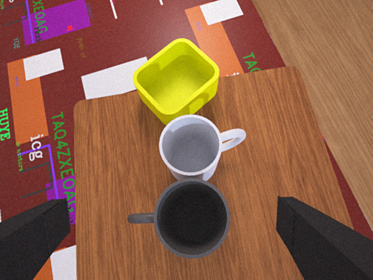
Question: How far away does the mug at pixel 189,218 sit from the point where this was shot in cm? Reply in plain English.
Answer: As far as I can tell, the mug at pixel 189,218 is 32.1 centimeters from the camera.

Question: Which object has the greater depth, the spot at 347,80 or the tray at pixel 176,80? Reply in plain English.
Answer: As for the spot at 347,80 and the tray at pixel 176,80, the farther away is the spot at 347,80.

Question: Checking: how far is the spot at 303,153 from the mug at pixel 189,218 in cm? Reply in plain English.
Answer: Measured point to point, the spot at 303,153 and the mug at pixel 189,218 are 18.4 centimeters apart.

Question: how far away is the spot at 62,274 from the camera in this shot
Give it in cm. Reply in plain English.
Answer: The spot at 62,274 is at a depth of 31.3 centimeters.

